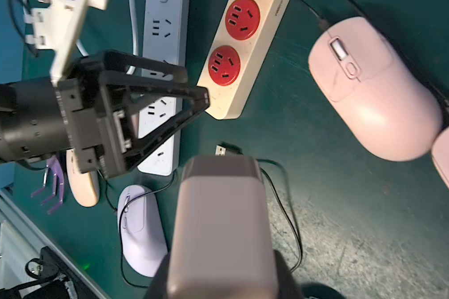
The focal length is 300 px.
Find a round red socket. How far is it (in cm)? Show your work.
Location: (222, 66)
Opposite edges: (207, 65), (240, 65)
Apparent span = 240 − 207 = 33 px
Physical span ≈ 3.4 cm
Distance = focal length × physical span / apparent span = 300 × 3.4 / 33 = 30.9 cm
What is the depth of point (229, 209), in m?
0.082
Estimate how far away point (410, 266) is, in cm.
23.1
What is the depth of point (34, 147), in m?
0.213
